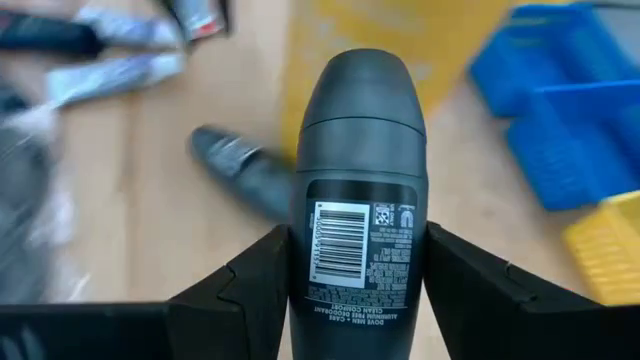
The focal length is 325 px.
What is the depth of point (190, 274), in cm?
22.2
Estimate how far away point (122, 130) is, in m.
0.26
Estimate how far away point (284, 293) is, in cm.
8.8
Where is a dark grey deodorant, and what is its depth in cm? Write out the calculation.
Location: (357, 190)
Opposite edges: (293, 204), (426, 204)
Size in the image = 426 - 293 = 133 px
Actual size ≈ 3.8 cm
Depth = focal length * actual size / size in the image = 325 * 3.8 / 133 = 9.3 cm
